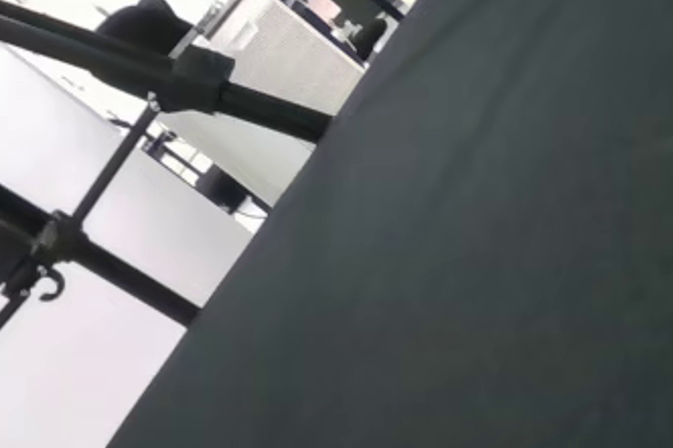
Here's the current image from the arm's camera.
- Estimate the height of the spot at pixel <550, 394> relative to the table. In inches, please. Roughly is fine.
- Its height is 0 inches.
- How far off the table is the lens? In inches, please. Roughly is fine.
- It's 4 inches up.
